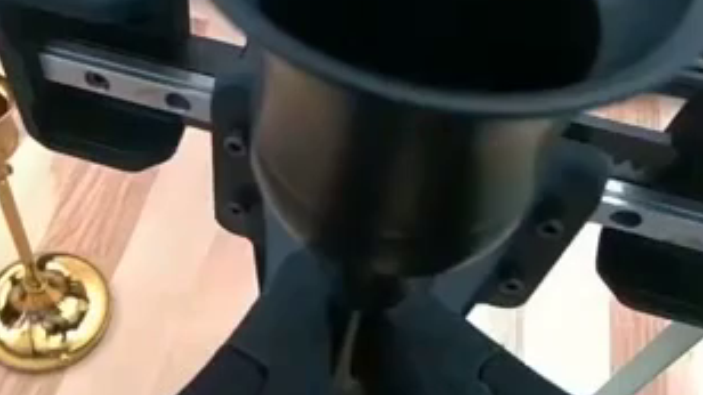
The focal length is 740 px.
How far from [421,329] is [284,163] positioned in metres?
0.023

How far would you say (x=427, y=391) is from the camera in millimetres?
68

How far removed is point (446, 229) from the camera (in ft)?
0.249

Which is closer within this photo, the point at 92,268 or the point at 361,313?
the point at 361,313

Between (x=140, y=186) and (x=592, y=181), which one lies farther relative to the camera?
(x=140, y=186)

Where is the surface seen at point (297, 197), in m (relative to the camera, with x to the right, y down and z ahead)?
(-0.006, 0.000, 0.078)

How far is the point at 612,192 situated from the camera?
0.488 ft

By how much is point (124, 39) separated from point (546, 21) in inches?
3.25

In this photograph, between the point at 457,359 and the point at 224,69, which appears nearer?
the point at 457,359

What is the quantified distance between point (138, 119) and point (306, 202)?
8.5 centimetres

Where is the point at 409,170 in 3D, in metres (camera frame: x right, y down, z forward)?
(0.005, -0.003, 0.068)

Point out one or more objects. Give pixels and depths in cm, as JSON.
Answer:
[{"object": "cup", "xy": [357, 327], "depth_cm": 9.0}]

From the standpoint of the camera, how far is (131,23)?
13.1 cm

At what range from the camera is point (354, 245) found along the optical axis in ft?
0.255

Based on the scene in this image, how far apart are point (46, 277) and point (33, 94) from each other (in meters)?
0.239

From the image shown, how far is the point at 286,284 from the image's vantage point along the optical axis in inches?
3.65

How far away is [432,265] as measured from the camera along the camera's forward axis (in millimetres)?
80

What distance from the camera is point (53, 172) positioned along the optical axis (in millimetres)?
418
